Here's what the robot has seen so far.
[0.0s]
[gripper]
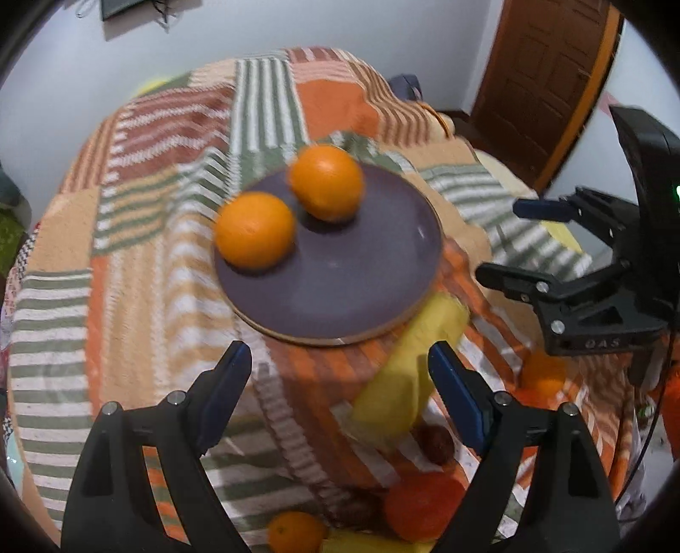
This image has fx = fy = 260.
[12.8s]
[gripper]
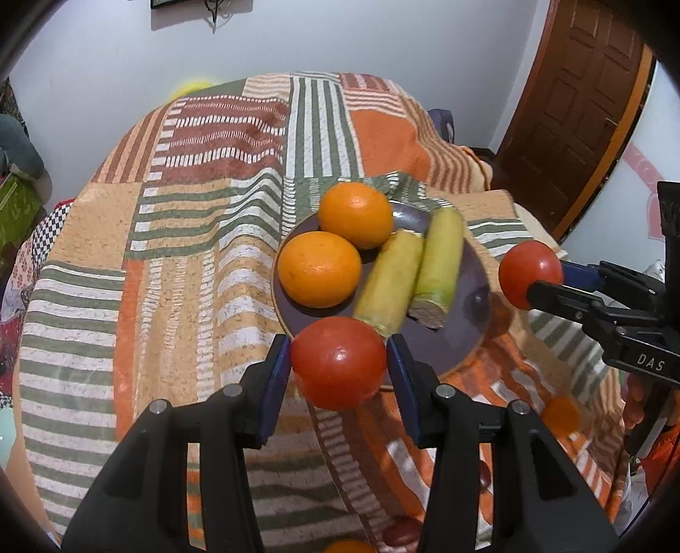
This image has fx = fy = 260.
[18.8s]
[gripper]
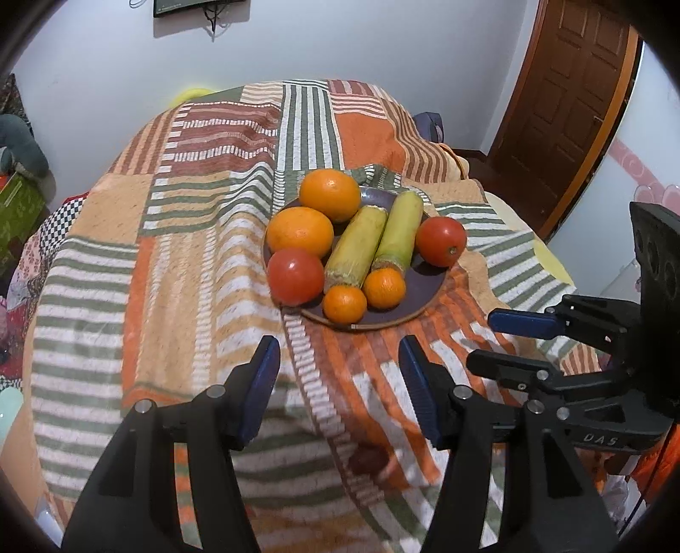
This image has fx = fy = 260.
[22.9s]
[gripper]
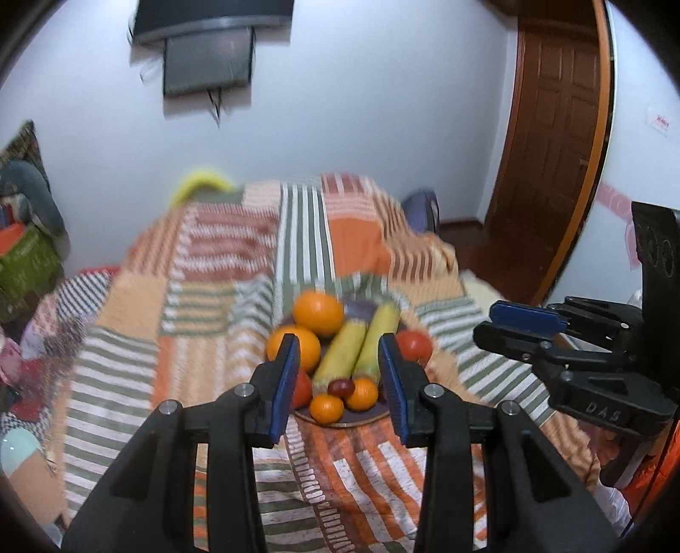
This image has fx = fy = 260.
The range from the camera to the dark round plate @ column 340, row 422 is 239 mm.
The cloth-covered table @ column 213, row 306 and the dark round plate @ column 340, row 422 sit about 258 mm from each other.
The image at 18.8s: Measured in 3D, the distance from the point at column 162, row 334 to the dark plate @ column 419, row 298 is 237 mm.
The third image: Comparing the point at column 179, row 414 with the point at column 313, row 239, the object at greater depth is the point at column 313, row 239.
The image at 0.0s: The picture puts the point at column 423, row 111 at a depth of 403 mm.
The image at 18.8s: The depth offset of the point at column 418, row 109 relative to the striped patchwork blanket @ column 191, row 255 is 1101 mm.
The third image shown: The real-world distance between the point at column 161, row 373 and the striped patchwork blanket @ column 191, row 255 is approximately 140 mm.
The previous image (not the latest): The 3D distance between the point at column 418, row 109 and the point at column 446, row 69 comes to 346 mm.
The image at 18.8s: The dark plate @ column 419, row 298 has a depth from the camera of 233 mm.
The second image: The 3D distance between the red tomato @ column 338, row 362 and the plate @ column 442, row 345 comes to 122 mm.
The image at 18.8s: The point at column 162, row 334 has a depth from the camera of 188 mm.
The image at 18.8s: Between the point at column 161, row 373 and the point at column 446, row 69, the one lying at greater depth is the point at column 446, row 69.
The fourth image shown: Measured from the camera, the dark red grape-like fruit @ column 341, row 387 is 244 mm away.
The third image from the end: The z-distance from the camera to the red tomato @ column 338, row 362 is 103 mm.
